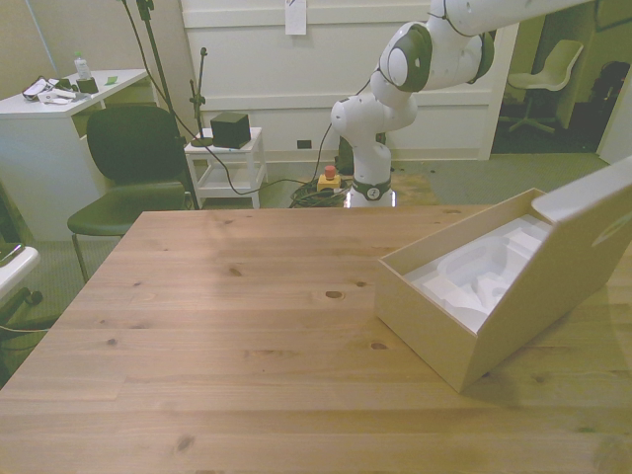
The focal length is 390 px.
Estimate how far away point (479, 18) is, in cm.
62.2
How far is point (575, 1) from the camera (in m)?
0.565
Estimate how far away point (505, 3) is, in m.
0.578
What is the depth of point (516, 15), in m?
0.589
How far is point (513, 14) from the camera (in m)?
0.588
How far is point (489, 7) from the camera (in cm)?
59.3
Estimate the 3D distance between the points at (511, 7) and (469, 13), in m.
0.068
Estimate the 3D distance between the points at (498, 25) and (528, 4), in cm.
5.7
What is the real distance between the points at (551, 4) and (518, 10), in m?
0.045
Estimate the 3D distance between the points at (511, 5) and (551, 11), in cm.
6.6
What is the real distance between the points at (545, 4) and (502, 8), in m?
0.060
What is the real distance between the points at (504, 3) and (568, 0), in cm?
8.8
